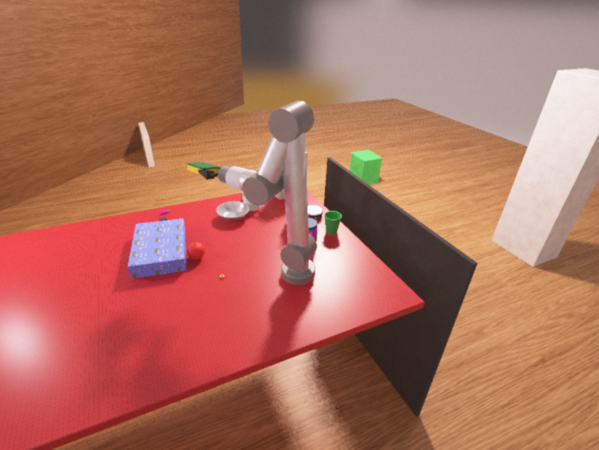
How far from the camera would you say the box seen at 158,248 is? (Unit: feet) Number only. 4.2
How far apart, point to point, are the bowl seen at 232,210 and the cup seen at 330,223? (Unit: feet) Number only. 1.5
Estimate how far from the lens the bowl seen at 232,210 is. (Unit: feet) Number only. 5.3
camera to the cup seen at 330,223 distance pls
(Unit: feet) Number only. 4.8
